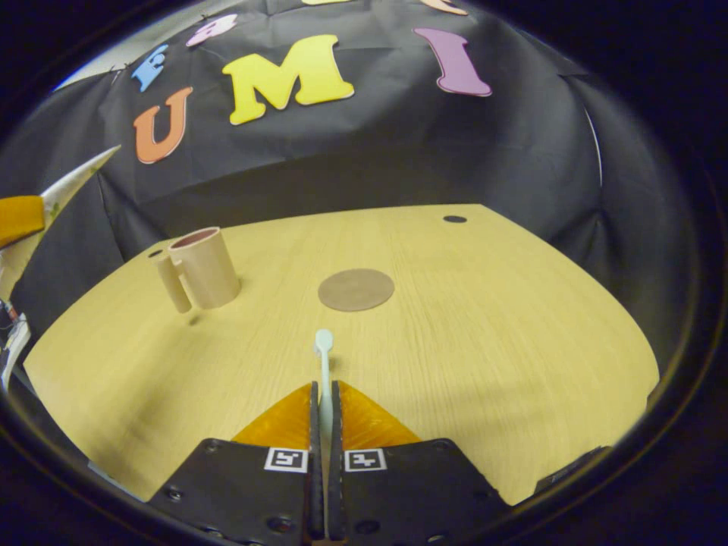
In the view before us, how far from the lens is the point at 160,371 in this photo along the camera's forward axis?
0.568 feet

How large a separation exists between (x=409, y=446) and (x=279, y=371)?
15.4 centimetres

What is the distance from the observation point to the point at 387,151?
0.554 m

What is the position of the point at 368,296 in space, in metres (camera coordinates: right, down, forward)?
(0.006, 0.032, 0.287)

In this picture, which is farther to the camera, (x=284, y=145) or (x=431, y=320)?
(x=284, y=145)

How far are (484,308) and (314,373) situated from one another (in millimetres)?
193

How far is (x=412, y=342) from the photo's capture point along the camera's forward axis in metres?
0.213

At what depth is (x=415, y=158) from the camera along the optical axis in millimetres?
563

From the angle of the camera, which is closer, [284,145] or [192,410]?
[192,410]

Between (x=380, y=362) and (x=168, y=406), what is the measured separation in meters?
0.207

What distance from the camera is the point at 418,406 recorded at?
0.496 feet

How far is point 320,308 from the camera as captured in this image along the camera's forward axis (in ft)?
0.896

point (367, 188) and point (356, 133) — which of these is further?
point (367, 188)

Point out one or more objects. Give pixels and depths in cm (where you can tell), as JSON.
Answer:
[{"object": "coaster", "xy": [356, 288], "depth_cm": 30.8}, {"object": "paste", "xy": [63, 189]}, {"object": "brush", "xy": [324, 363]}, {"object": "cup", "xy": [204, 266], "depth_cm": 25.8}]

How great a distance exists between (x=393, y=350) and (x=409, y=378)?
37mm

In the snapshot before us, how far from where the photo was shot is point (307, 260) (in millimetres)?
401

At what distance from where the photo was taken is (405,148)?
54.6 centimetres

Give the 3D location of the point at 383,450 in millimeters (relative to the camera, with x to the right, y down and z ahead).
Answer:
(10, 72, 65)
